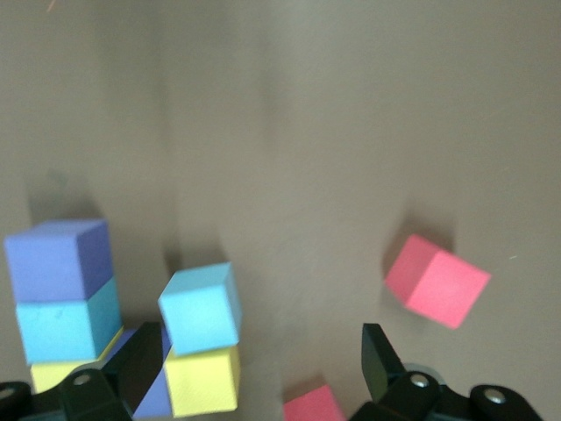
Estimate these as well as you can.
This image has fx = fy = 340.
Prompt: What three-part shift, in the hand's frame, reaches the blue block at <59, 259>? Tell me briefly.
Response: 0.179 metres to the left, 0.014 metres up and 0.121 metres forward to get there.

Prompt: Please estimate the fingertips' distance from the blue cube at <63, 331>. Tell me briefly.
Response: 0.231 metres in a straight line.

Prompt: Lateral offset, tool tip to the pink block at <435, 284>? Tell me briefly.
Response: Should be 0.151 metres to the right.

Prompt: Report the distance the pink block at <435, 284> lies ahead of the fingertips along the gripper's heading. Tell me briefly.
Response: Roughly 0.149 metres ahead of the tips.

